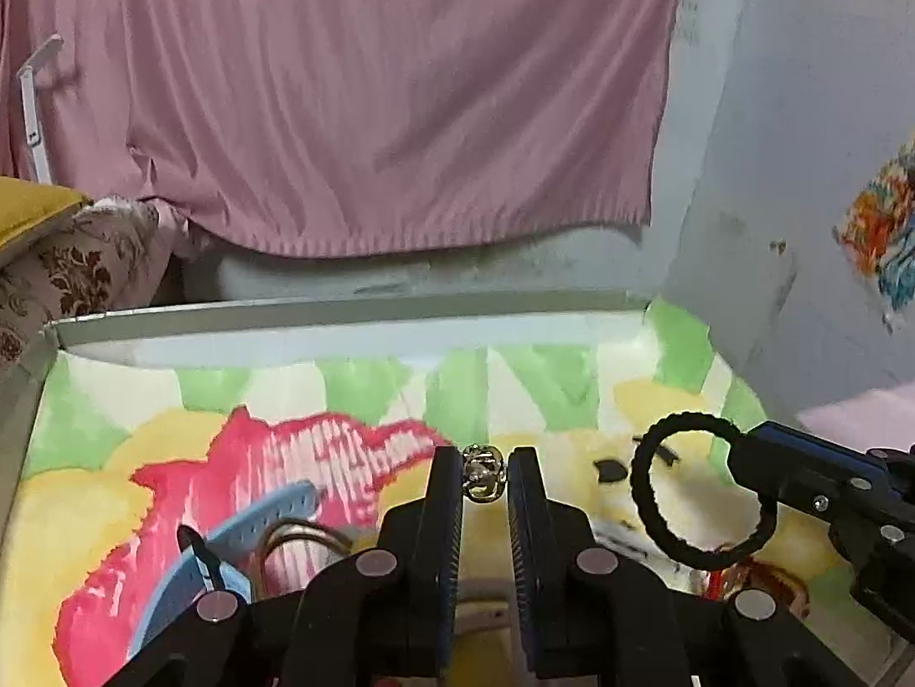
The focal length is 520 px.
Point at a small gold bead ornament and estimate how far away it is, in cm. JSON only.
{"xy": [483, 472], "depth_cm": 12.6}
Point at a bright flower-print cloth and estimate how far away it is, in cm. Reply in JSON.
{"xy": [157, 504], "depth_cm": 16.2}
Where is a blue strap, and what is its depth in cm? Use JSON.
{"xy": [240, 546], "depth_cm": 13.9}
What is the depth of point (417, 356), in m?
0.267
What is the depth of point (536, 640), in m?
0.066
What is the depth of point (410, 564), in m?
0.080
